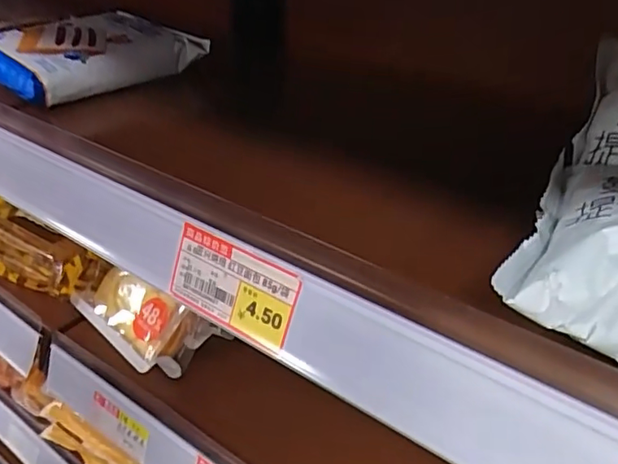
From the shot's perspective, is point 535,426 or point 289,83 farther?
point 289,83

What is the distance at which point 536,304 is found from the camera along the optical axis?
18.4 cm

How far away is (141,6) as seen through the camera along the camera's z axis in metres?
0.510

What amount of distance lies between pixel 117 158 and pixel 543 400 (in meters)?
0.226

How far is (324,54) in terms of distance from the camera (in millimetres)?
539

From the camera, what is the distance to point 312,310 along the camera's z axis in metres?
0.235

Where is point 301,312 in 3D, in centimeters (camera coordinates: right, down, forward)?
(-0.3, 3.4, 23.8)

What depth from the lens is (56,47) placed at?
15.25 inches

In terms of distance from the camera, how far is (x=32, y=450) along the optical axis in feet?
2.073

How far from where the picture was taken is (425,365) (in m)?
0.212

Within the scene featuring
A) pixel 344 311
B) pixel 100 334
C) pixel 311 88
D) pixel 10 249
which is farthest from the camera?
pixel 311 88

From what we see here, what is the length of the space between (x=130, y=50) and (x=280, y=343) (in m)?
0.264

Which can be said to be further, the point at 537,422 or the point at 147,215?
the point at 147,215

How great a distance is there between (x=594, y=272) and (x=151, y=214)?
0.196 meters

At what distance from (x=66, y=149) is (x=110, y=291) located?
183mm

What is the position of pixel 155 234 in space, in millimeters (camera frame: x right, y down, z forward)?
(-77, 1, 278)

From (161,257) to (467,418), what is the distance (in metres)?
0.158

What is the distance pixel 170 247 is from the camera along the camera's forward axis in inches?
10.76

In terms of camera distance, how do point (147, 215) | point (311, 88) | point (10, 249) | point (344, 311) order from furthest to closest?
1. point (311, 88)
2. point (10, 249)
3. point (147, 215)
4. point (344, 311)

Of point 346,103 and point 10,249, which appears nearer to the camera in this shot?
point 10,249

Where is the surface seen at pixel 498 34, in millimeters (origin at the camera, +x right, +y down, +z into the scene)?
(140, -146, 422)

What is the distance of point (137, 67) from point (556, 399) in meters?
0.340

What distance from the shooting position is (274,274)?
244 millimetres
